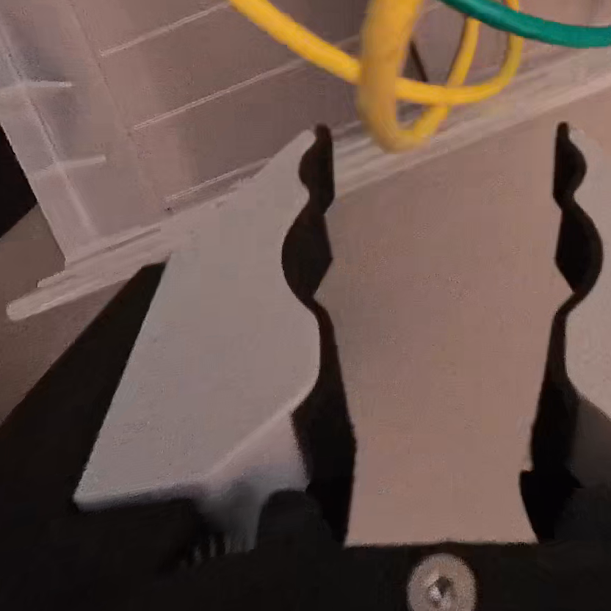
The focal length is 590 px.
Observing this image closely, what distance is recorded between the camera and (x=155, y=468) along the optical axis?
0.075 m

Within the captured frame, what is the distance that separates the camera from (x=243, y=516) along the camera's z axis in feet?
0.252

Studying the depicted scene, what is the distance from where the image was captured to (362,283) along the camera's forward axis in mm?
278

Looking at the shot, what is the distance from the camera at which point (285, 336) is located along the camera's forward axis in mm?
86

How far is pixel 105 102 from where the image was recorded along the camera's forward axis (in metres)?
0.275

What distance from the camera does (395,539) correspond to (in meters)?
0.316

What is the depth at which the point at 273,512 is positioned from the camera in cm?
6.7

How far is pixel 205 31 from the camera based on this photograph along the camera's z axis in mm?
258

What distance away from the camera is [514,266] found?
259 millimetres
